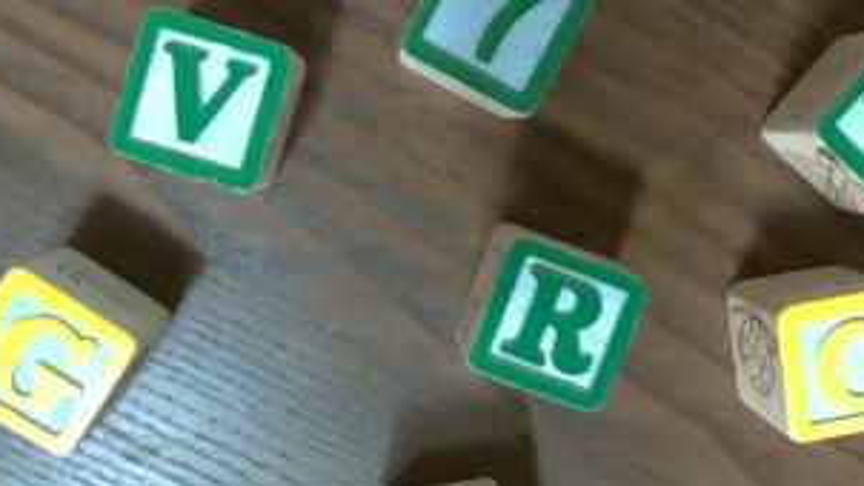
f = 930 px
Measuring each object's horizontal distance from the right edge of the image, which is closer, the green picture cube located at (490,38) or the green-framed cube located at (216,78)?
the green picture cube
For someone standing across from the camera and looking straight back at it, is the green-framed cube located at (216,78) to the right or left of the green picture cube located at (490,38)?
right
